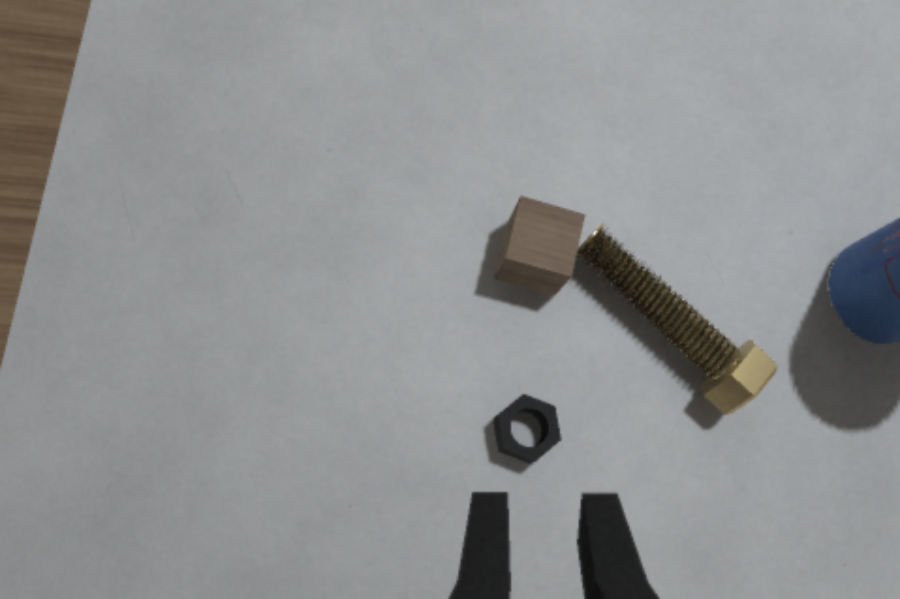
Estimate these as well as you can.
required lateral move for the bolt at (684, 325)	Right
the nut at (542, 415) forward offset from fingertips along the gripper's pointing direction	6.6 in
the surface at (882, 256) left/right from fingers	Right by 6.4 in
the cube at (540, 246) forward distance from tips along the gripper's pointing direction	8.0 in
